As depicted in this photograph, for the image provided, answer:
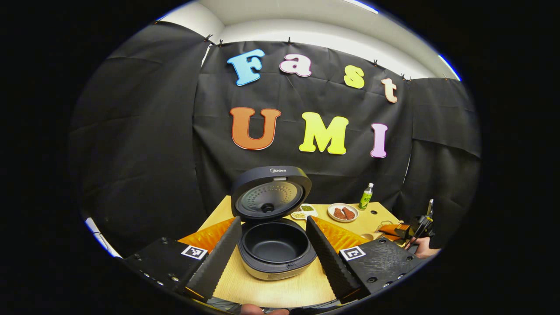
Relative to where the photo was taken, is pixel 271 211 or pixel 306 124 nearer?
pixel 271 211

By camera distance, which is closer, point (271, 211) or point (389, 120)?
point (271, 211)

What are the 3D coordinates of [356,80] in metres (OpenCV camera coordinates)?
(0.568, -0.670, 0.761)

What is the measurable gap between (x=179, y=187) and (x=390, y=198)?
1.545 meters

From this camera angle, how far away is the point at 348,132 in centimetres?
87.2

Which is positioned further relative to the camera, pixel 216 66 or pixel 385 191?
pixel 385 191

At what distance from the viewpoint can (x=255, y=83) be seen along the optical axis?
0.747 metres

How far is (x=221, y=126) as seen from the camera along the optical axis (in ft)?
2.586

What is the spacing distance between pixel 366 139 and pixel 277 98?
2.327ft

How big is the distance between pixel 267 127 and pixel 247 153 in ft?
0.718

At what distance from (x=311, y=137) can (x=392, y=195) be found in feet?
2.915

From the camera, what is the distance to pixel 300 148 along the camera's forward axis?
87.2cm

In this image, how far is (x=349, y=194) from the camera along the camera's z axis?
0.955 meters

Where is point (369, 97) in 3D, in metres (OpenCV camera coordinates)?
(0.672, -0.538, 0.801)

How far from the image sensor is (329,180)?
92.7 cm

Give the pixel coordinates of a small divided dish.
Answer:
[302, 212]

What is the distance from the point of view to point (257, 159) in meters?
0.858

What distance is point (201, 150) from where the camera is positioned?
0.800 m

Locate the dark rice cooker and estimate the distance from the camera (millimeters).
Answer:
(275, 249), 372 millimeters
